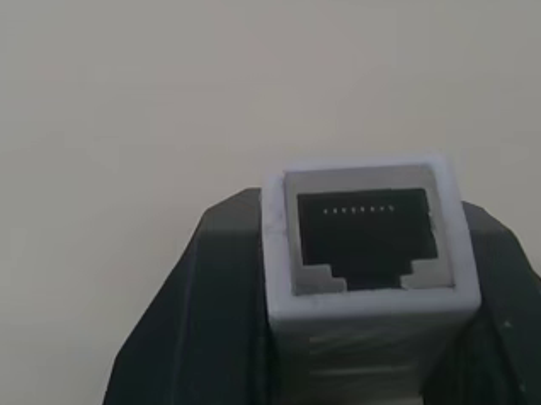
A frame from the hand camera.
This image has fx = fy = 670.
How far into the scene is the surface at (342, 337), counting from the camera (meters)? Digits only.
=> 0.072
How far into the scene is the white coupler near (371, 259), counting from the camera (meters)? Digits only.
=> 0.069
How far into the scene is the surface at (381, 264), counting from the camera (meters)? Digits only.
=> 0.069
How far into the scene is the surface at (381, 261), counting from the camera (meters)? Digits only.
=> 0.069
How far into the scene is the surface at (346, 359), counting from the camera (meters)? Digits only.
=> 0.078
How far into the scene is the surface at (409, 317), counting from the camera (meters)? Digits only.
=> 0.068
